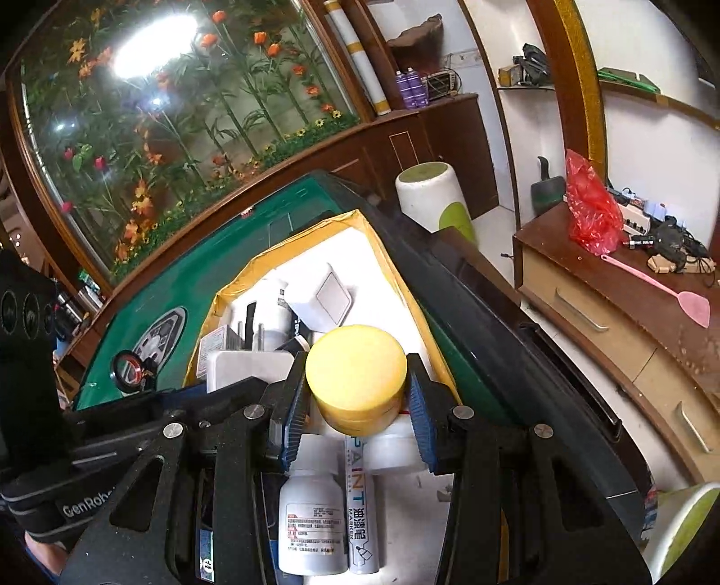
Q: Grasp planning: width of the yellow jar (mm)?
A: 37 millimetres
Q: Work out how far the yellow jar at (356, 376) is from the paint marker at (358, 500). (Unit: mm)
A: 74 millimetres
Q: Okay, the yellow jar versus the grey round emblem: which one's closer to the camera?
A: the yellow jar
